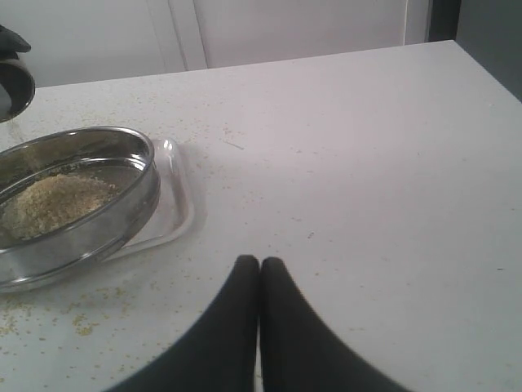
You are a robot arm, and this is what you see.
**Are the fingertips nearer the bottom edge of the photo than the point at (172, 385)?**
No.

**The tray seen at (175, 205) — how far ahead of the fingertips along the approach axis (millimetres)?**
Around 274 millimetres to go.

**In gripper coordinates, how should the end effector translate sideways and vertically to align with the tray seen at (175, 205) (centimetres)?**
It's 8.2 centimetres left and 9.5 centimetres down in the gripper's frame.

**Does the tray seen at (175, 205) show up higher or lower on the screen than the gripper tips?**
In the frame, the tray seen at (175, 205) appears higher than the gripper tips.

